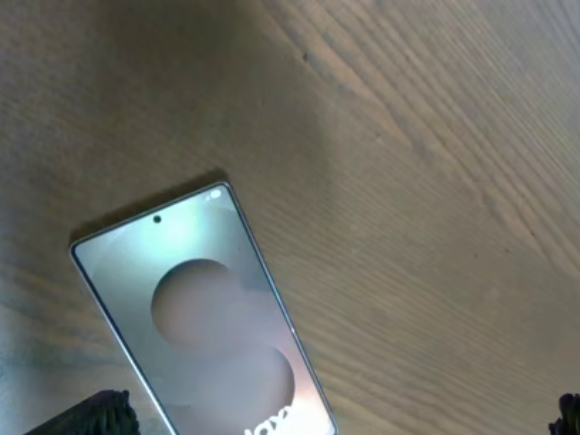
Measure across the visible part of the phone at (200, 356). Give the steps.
Real span ≈ 7.7 cm
Endpoints: (144, 382), (288, 317)
Span in pixels = √((288 − 144)² + (382 − 317)²) = 158 px
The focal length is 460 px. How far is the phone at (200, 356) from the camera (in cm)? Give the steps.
Depth = focal length × real span ÷ span in pixels = 460 × 7.7 ÷ 158 = 22.4 cm
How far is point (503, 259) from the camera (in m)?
0.38
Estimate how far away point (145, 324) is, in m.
0.22
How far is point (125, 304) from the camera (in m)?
0.21
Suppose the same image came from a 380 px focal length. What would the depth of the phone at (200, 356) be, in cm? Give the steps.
Depth = focal length × real span ÷ span in pixels = 380 × 7.7 ÷ 158 = 18.5 cm
